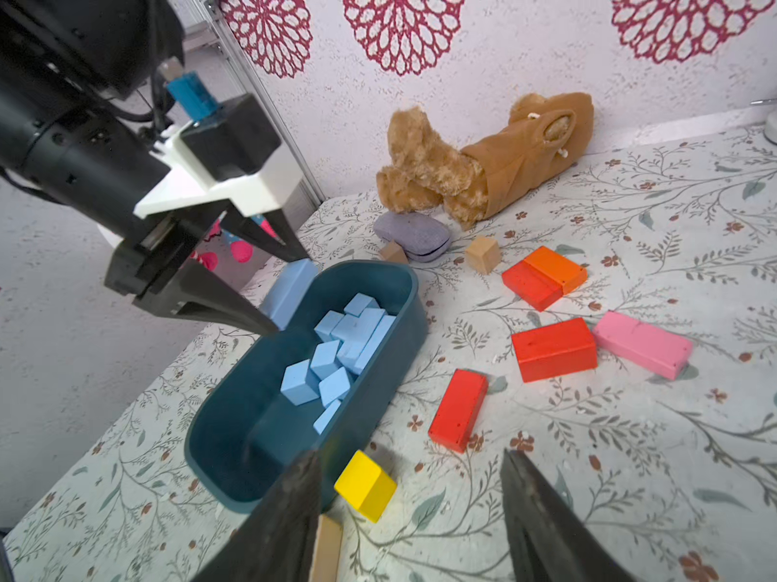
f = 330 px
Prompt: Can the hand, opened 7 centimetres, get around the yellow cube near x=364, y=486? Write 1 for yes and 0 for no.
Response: 1

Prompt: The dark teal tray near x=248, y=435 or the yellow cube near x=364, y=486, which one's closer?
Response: The yellow cube.

